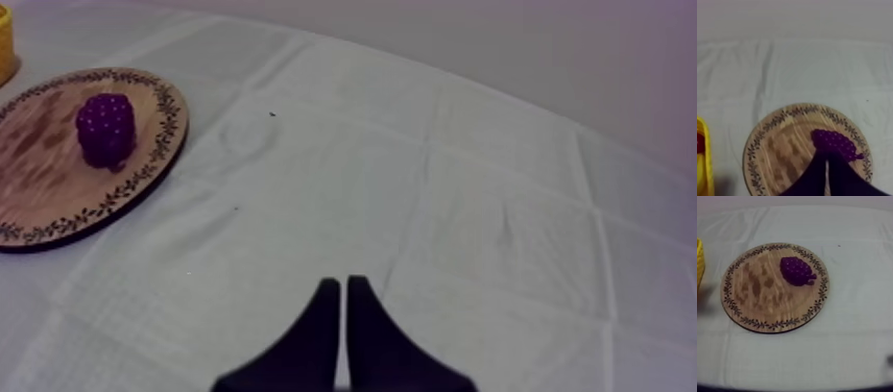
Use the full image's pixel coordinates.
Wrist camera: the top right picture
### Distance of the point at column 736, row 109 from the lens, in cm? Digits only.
53.4

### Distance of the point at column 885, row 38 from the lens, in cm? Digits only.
74.1

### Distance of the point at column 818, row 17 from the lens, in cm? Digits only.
61.8

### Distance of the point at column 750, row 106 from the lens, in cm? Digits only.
54.6

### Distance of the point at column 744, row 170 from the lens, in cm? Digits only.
45.3

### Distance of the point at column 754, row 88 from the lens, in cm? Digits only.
57.3

